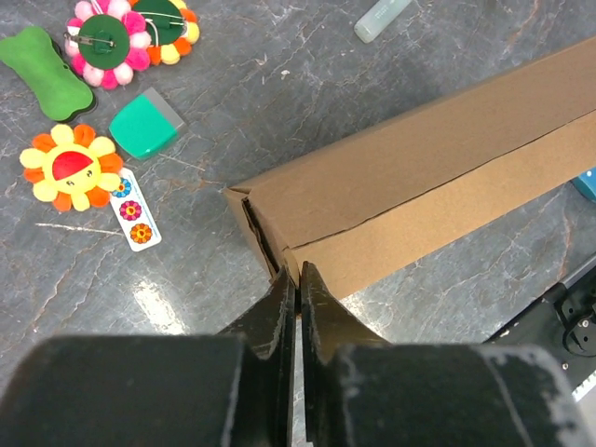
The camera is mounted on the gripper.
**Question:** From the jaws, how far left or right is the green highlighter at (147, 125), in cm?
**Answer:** 12.6 cm left

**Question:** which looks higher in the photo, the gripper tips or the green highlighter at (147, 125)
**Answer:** the green highlighter at (147, 125)

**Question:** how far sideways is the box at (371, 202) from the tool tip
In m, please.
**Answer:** 0.031 m right

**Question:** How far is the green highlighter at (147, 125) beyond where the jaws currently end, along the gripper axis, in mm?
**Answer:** 174 mm

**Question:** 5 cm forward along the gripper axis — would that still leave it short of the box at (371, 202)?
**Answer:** nope

